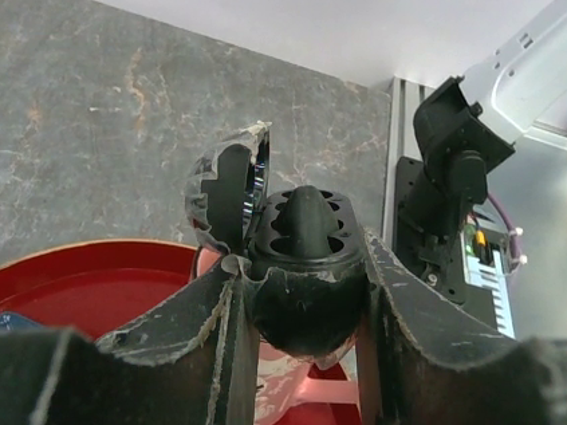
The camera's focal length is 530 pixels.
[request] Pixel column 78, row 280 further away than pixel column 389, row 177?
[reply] no
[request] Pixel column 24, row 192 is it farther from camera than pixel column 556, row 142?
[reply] no
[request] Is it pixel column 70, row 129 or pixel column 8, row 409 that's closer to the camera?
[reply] pixel column 8, row 409
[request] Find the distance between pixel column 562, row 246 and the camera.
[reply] 57.6 centimetres
